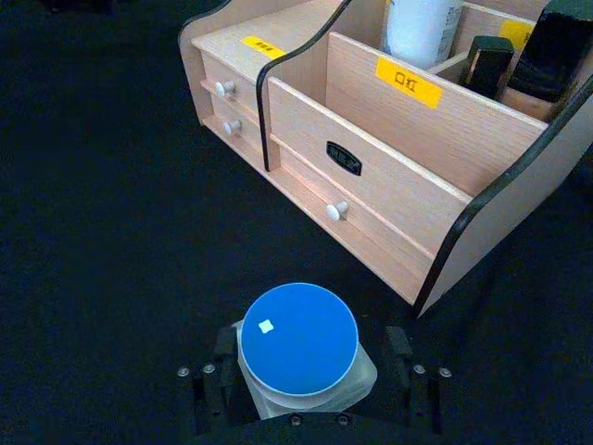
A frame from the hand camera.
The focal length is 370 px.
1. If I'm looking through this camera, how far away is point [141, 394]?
0.205 meters
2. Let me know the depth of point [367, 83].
0.256 meters
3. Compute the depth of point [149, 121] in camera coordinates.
0.379 meters
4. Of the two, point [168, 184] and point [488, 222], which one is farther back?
point [168, 184]
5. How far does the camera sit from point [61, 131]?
0.371 meters
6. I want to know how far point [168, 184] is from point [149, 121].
0.104 meters
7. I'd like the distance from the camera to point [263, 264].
0.260 meters
